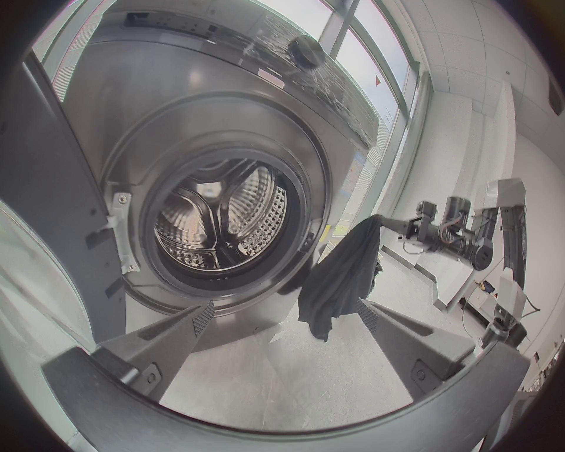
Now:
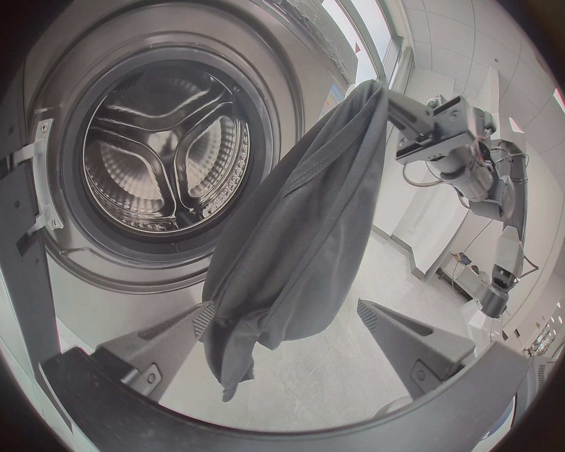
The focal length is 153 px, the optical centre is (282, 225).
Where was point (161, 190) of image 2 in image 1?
[205, 227]
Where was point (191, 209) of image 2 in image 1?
[228, 243]
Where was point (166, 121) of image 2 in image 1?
[213, 173]
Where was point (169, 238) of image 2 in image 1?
[218, 275]
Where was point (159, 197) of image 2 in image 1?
[203, 232]
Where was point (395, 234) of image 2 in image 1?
[419, 264]
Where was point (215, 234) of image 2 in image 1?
[256, 274]
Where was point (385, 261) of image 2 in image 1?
[407, 292]
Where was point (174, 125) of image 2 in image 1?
[220, 176]
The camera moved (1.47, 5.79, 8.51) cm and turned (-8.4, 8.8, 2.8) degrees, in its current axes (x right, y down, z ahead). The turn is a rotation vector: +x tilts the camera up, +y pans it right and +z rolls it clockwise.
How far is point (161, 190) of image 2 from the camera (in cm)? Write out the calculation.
Match in image 1: (205, 227)
Lens distortion: too large to triangulate
Depth ≈ 39.8 cm
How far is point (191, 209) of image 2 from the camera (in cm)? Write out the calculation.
Match in image 1: (228, 243)
Lens distortion: too large to triangulate
Depth ≈ 50.7 cm
